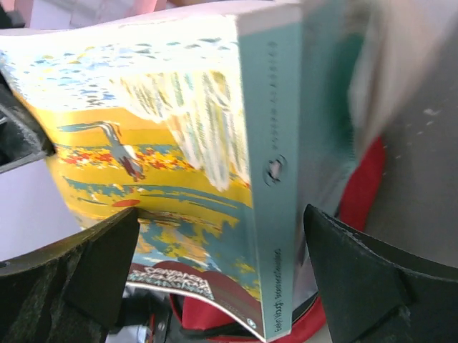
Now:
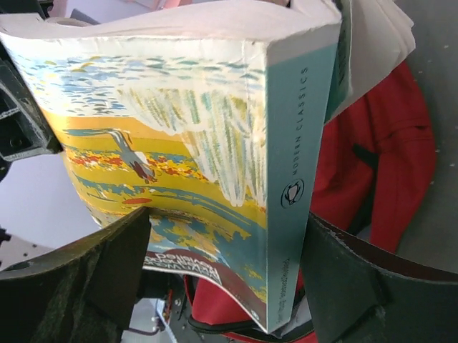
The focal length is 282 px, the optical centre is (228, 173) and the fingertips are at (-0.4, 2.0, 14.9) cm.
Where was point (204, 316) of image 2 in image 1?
[195, 324]
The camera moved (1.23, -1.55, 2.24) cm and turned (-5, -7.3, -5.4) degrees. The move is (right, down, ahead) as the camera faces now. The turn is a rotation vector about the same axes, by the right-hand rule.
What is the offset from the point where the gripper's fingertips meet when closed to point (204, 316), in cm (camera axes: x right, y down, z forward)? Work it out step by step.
In image 1: (195, 324)
Lens distortion: small
Corrected for the turn = (195, 324) rotated by (5, 7.3, 5.4) degrees = (219, 291)
Disparity in y = 291 − 316 = -25 px
Pixels from centre = 291 − 173 = 118 px
Depth = (focal length × move down − pixels from centre × move ahead) ÷ disparity = (282 × (-1.55) − 118 × 2.24) ÷ (-25) = (-437.1 − 264.32) ÷ (-25) = -701.42 ÷ (-25) = 28.1 cm
Right of the camera ≈ -2.5 cm
Down from the camera ≈ 14.5 cm
Offset = (right, down, depth) − fingertips = (-2.5, 14.5, 28.1) − (-0.4, 2.0, 14.9) = (-2.1, 12.5, 13.2) cm
Between the fingers? no
